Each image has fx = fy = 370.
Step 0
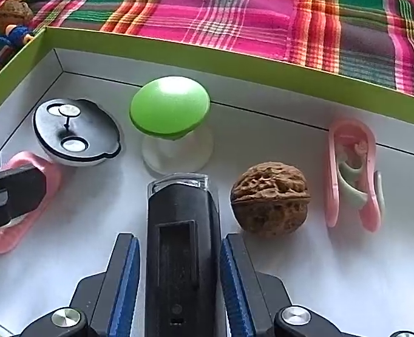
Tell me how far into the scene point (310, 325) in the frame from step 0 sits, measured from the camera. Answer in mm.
79 mm
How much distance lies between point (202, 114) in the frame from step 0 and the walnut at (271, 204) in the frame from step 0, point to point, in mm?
44 mm
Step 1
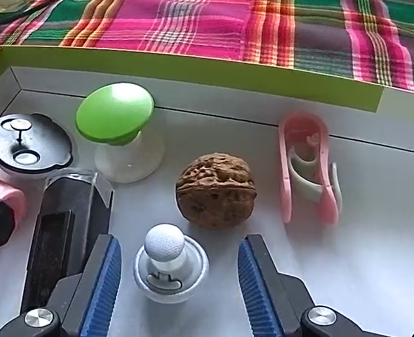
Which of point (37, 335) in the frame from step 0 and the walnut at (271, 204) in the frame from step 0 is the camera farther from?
the walnut at (271, 204) in the frame from step 0
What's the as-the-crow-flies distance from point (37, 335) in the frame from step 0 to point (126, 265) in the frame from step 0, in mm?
37 mm
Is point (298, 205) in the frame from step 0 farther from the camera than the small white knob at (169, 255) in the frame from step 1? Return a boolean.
true
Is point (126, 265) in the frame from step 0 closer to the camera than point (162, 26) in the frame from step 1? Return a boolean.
true
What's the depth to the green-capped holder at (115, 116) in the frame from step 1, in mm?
145 mm
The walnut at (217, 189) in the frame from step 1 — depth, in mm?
131 mm
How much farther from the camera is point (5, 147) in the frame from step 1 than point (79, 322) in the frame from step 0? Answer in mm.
75 mm
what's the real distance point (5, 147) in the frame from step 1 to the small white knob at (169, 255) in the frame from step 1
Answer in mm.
95 mm
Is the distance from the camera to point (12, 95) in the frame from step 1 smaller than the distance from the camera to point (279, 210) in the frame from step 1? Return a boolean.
false
